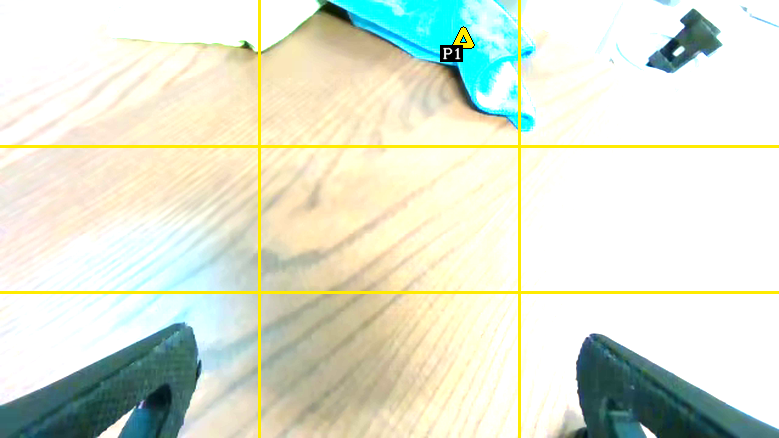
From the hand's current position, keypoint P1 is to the right.
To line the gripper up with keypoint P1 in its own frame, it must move 0.072 meters up.
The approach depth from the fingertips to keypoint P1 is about 0.308 meters.
